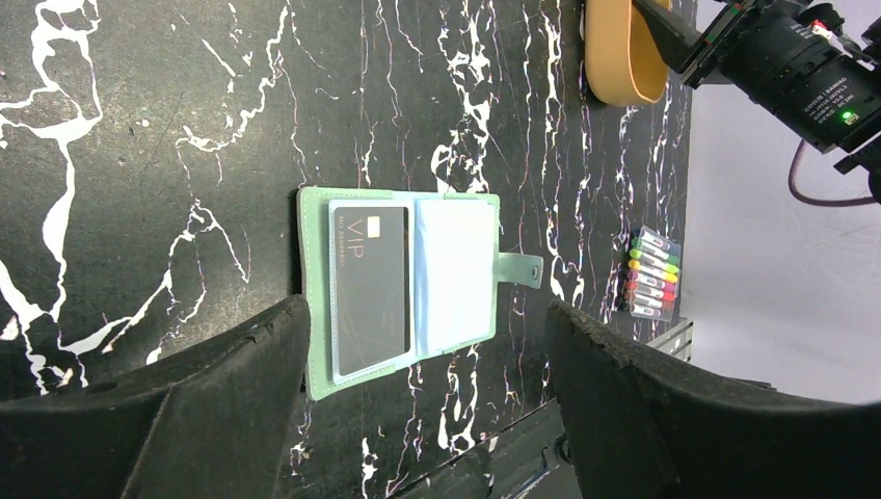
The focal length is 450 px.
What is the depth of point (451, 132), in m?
0.289
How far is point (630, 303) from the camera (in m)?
0.505
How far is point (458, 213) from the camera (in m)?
0.285
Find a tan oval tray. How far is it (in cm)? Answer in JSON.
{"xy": [625, 68], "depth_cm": 37.5}
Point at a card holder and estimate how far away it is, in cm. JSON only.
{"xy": [460, 265], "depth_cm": 29.3}
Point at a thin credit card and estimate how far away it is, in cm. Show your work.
Position in the image: (371, 238)
Edge pixels: (369, 206), (373, 365)
Size in pixels = √((373 - 369)² + (365 - 206)²) = 159 px
Actual size ≈ 8.6 cm
Distance = focal length · actual size / size in pixels = 450 · 8.6 / 159 = 24.3 cm
